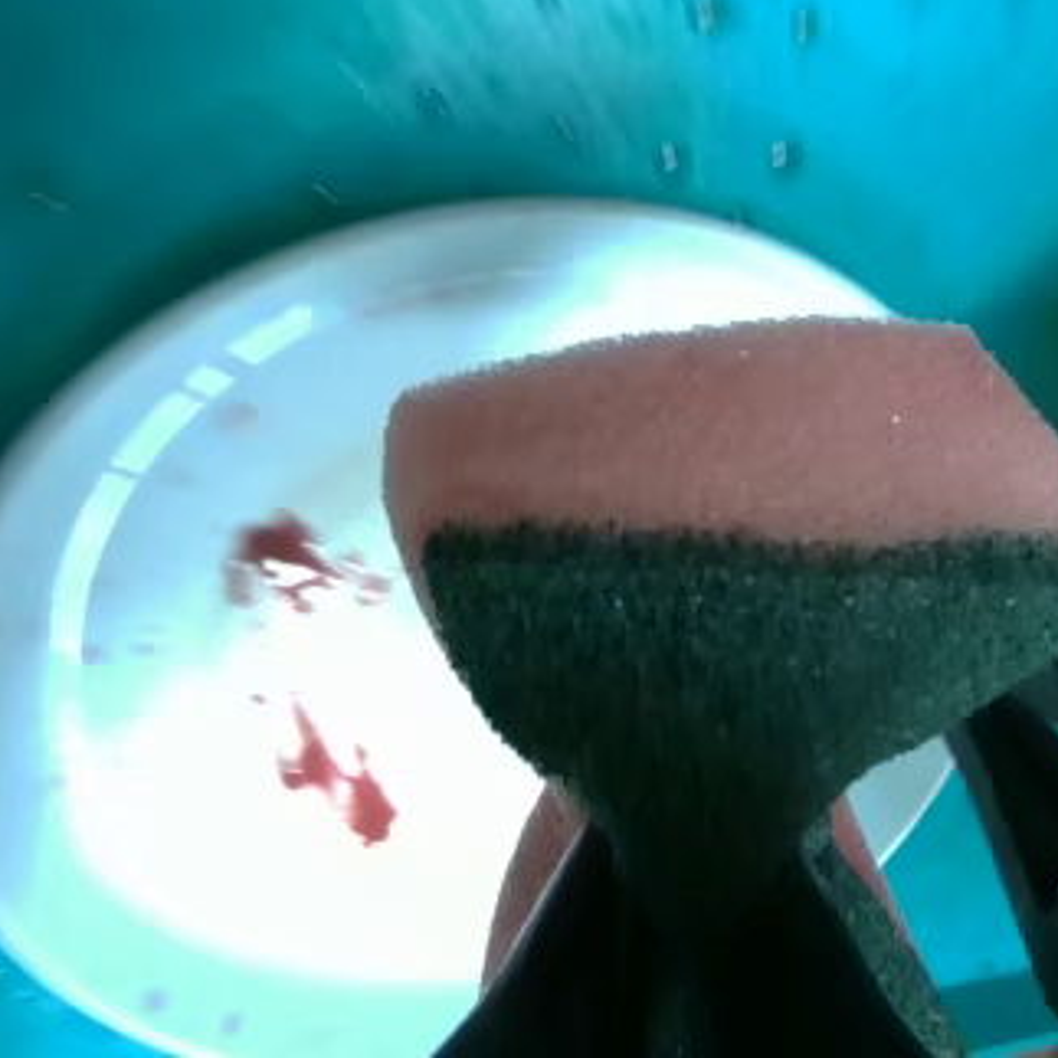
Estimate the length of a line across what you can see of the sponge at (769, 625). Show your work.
Actual span ~ 4.7 cm
Opposite edges: (565, 785), (1037, 416)
Apparent span = sqrt((1037 - 565)**2 + (785 - 416)**2) = 599 px
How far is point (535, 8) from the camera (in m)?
0.158
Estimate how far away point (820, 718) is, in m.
0.075
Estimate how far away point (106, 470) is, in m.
0.167
